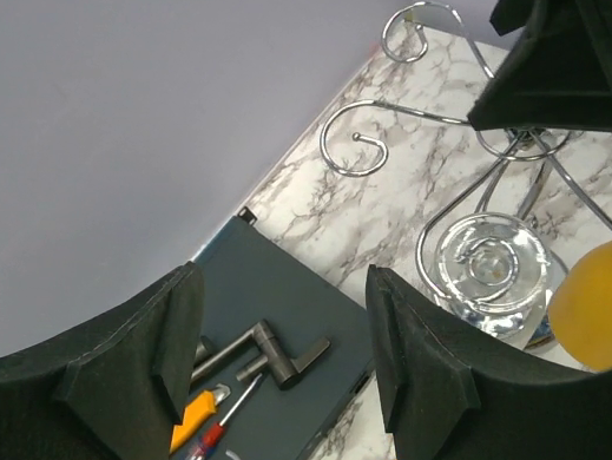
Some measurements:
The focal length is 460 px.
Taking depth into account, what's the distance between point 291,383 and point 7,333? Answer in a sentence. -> The 3D distance between point 291,383 and point 7,333 comes to 35.7 cm.
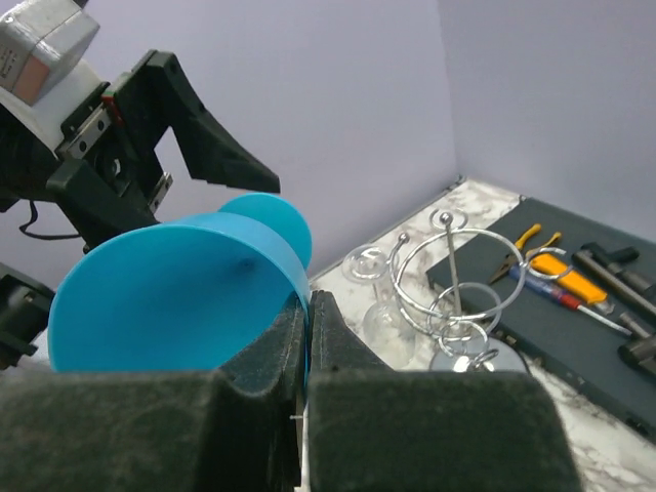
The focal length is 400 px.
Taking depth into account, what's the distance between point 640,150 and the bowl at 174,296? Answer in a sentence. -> The 3D distance between point 640,150 and the bowl at 174,296 comes to 76.0 cm.
